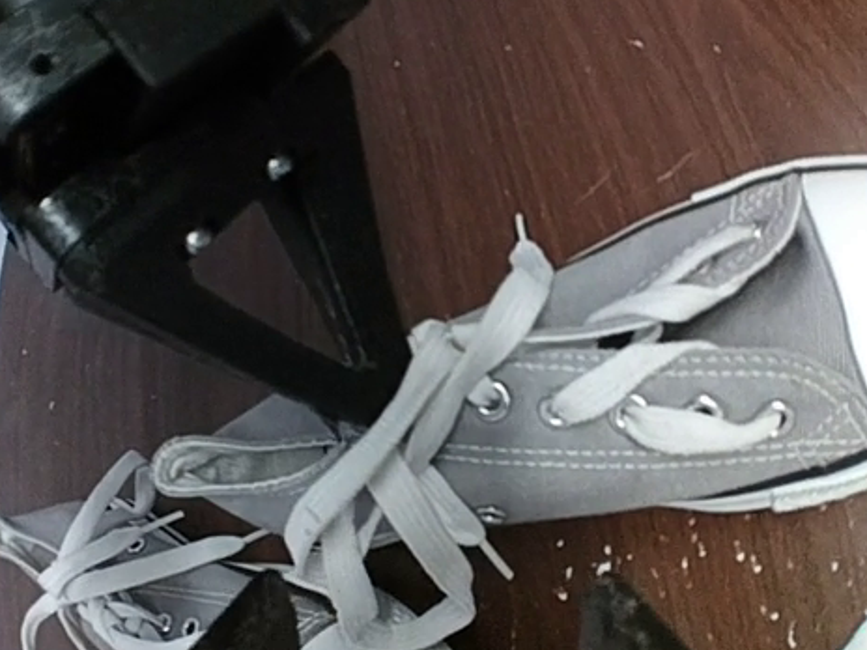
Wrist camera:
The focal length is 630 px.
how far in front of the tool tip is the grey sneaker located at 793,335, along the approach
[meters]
Roughly 0.042 meters ahead of the tips.
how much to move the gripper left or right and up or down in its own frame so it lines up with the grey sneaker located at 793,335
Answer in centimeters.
Move 7.6 centimeters right and 2.6 centimeters up.
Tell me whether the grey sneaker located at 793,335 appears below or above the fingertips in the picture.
The grey sneaker located at 793,335 appears above the fingertips in the picture.
